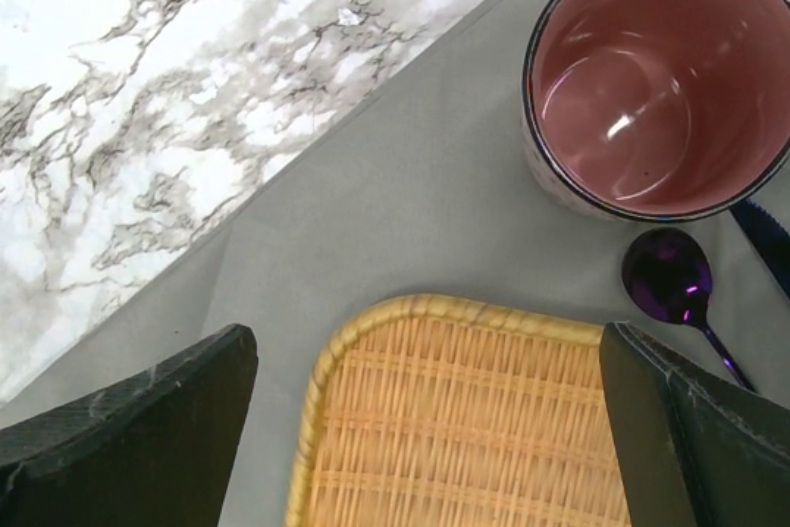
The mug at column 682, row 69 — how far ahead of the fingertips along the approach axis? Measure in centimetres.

16.9

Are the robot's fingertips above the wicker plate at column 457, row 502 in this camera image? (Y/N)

Y

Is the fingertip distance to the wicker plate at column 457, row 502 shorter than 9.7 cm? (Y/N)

N

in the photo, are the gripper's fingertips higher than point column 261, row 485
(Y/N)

Y

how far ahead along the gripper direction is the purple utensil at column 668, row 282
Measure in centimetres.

9.5

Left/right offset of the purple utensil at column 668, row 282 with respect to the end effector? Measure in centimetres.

right by 10.3

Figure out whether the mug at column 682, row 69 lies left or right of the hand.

right

